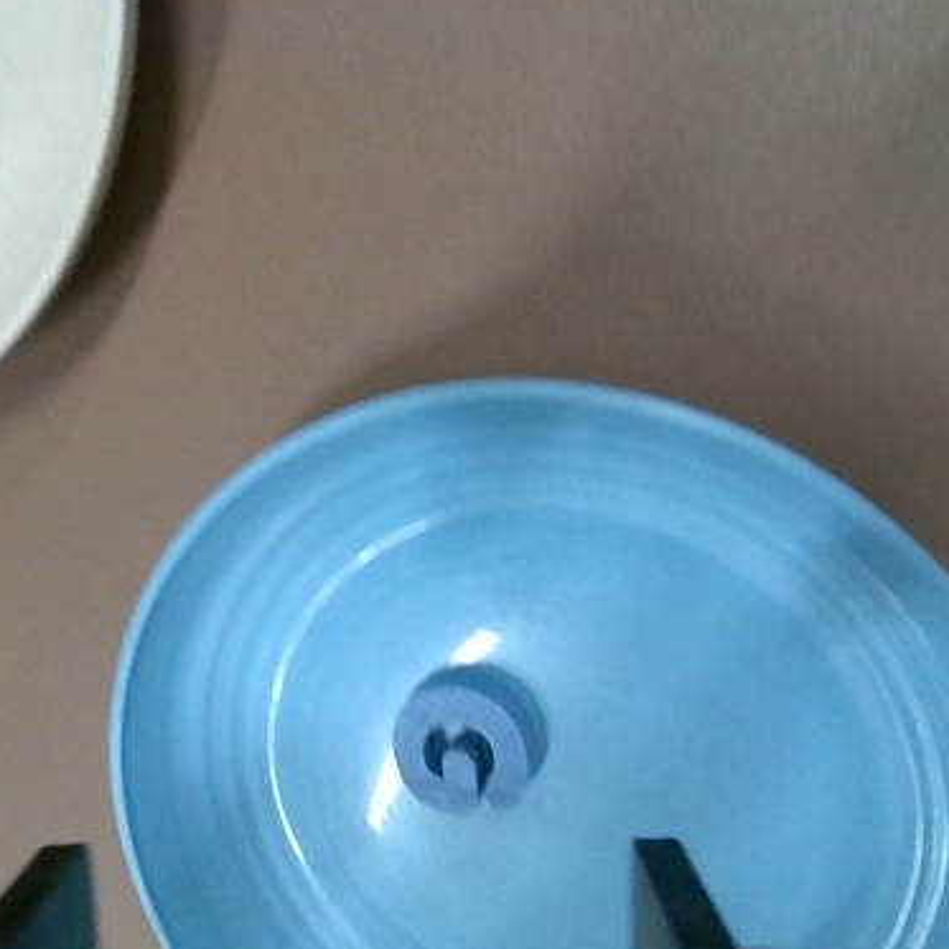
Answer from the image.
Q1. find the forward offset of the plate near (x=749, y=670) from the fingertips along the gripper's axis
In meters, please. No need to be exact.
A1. about 0.03 m

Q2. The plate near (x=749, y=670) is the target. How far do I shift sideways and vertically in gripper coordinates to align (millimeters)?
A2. right by 73 mm, up by 24 mm

